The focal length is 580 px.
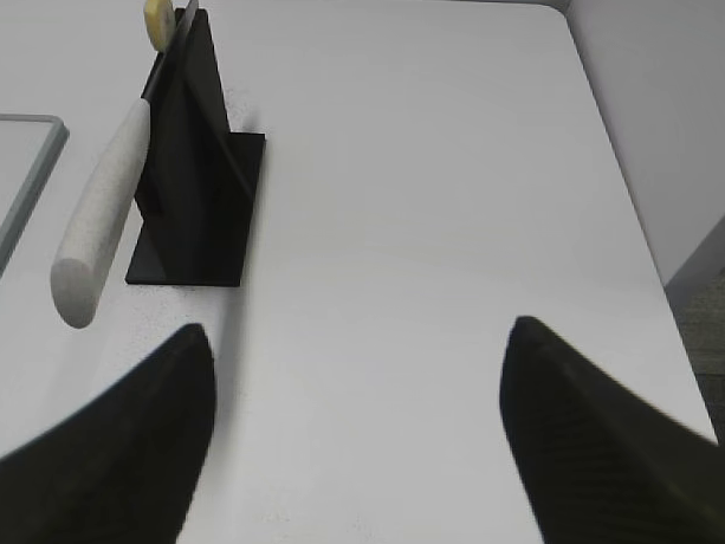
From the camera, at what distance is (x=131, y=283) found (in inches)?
15.97

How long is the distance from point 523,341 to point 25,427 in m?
0.340

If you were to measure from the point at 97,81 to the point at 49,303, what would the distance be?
0.781 ft

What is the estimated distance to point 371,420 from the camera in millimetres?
358

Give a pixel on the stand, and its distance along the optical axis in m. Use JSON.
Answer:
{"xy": [200, 185], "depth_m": 0.401}

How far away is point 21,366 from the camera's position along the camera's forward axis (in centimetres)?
37.1

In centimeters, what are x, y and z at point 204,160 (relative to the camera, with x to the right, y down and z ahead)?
(-11.0, -7.8, 40.2)

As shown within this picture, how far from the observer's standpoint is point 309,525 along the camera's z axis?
0.324 meters

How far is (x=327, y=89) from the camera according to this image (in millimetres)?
534

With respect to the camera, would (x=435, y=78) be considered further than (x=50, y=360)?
Yes

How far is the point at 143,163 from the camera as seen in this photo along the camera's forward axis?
0.963 feet

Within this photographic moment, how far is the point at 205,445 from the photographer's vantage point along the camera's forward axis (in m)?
0.113

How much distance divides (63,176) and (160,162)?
192 millimetres

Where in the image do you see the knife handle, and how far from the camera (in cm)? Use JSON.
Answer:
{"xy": [99, 213], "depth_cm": 25.3}

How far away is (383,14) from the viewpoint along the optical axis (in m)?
0.606

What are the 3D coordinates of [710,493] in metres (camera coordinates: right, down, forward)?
(0.038, 0.024, 0.064)

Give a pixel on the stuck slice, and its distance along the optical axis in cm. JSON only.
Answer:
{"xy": [160, 18], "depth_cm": 34.4}

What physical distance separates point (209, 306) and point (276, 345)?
56 millimetres

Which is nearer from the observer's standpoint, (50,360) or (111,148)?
(111,148)

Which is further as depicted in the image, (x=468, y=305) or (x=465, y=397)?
(x=468, y=305)
